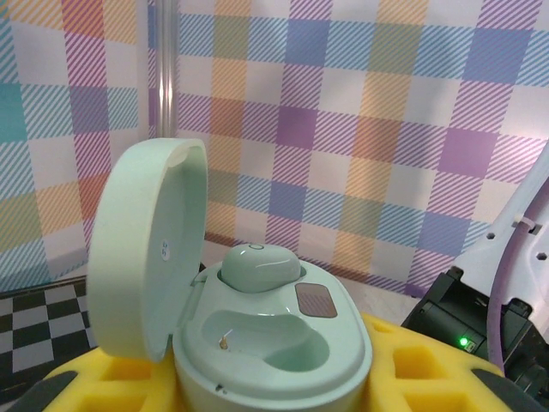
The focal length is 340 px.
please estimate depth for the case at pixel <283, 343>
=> 6.7cm
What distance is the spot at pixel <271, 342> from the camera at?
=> 6.7cm
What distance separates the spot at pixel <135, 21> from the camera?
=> 71.8cm
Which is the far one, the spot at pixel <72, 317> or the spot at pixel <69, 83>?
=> the spot at pixel <69, 83>
